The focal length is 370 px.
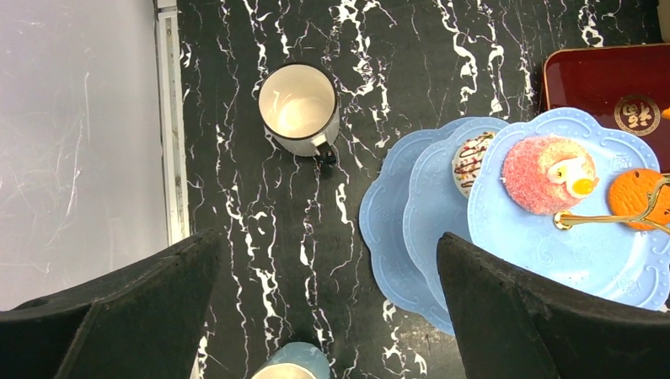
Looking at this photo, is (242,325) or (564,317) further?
(242,325)

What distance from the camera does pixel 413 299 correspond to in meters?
0.442

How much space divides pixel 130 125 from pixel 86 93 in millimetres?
80

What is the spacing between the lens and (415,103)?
0.486 m

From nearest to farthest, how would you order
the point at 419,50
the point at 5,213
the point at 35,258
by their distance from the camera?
the point at 5,213, the point at 35,258, the point at 419,50

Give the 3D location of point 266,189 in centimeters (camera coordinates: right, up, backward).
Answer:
(-9.0, 0.0, -48.2)

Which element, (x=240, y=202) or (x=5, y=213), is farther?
(x=240, y=202)

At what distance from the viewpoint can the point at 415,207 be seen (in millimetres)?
336

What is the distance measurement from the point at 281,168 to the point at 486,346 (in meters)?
0.406

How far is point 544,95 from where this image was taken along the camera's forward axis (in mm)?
469

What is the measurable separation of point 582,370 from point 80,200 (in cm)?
42.7

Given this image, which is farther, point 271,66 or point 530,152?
point 271,66

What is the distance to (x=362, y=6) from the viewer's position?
0.509 metres

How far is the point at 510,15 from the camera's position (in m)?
0.494

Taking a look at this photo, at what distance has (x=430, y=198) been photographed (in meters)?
0.333

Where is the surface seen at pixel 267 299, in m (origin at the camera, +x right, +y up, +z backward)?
(-0.086, -0.141, -0.464)

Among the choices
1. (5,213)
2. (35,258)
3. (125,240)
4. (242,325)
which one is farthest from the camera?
(242,325)

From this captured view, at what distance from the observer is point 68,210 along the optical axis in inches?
13.68

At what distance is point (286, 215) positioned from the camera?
476 millimetres

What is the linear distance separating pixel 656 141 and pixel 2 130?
69.5 centimetres

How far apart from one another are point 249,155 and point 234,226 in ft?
0.319

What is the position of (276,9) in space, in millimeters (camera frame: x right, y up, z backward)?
(-84, 255, -515)

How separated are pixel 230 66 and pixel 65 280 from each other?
1.078 feet
